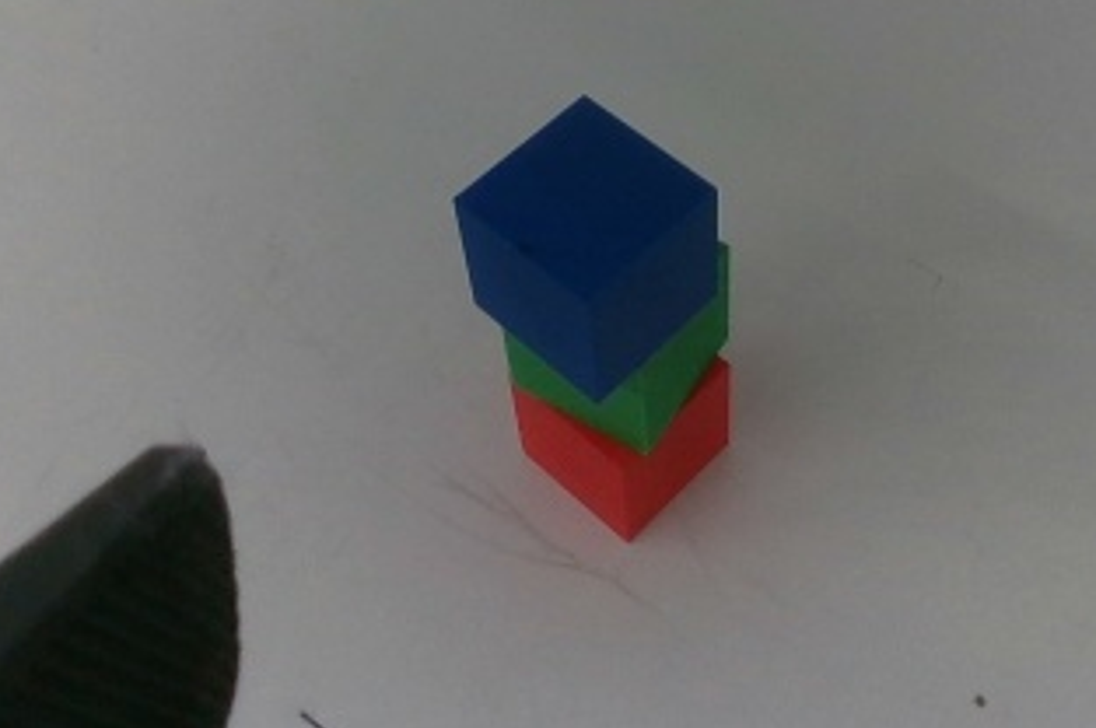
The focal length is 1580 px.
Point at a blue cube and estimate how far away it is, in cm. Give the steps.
Location: (586, 218)
Endpoints: (509, 159), (678, 327)
Size in pixels = √((678 − 509)² + (327 − 159)²) = 238 px
Actual size ≈ 6.7 cm
Distance = focal length × actual size ÷ size in pixels = 1580 × 6.7 ÷ 238 = 44.5 cm
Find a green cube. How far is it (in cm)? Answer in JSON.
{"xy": [635, 414], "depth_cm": 46.6}
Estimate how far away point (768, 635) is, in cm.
48.9
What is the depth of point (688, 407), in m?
0.49
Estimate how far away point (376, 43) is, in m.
0.66
